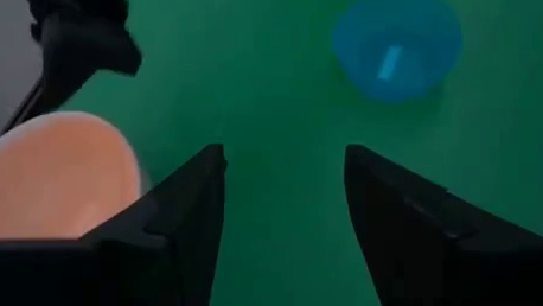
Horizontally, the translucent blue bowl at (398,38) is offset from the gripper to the right.
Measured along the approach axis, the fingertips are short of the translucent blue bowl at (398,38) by 31.7 cm.
